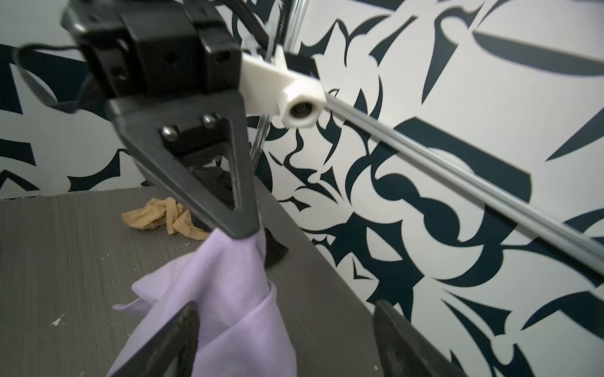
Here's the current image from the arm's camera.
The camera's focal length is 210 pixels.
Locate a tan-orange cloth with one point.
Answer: x=164, y=217
